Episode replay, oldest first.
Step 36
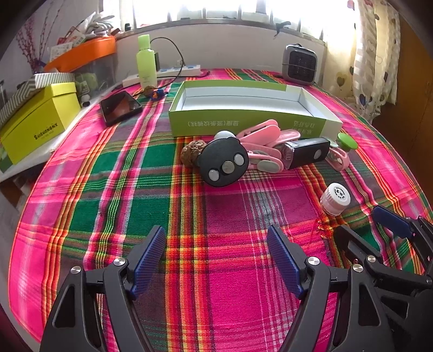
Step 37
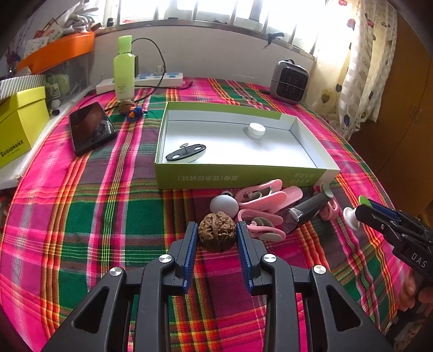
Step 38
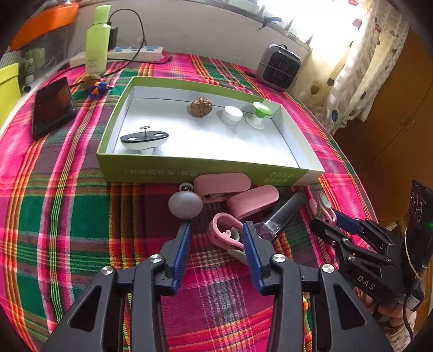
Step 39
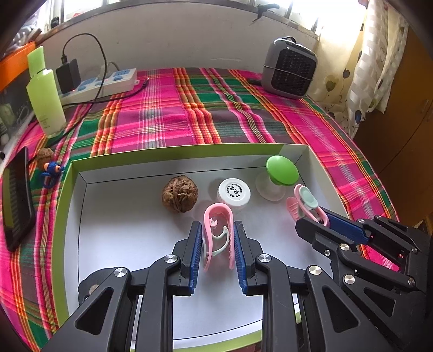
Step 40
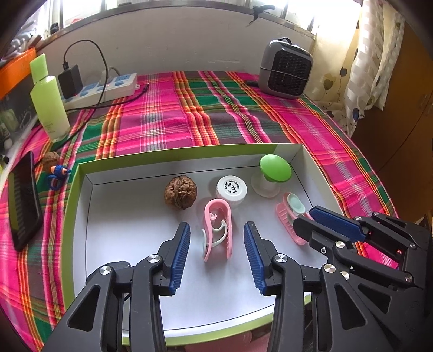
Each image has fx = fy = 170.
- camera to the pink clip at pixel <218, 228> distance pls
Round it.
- 12 cm
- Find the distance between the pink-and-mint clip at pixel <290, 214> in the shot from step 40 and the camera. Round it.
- 14 cm
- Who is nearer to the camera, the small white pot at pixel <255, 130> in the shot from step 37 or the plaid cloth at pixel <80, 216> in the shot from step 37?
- the plaid cloth
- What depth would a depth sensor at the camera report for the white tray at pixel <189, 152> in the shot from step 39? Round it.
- 14 cm
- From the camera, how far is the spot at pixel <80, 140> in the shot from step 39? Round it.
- 16 cm
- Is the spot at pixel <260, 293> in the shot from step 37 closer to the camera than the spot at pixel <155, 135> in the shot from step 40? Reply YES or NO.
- YES
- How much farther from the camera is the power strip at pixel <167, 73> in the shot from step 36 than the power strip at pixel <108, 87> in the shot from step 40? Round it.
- 17 cm
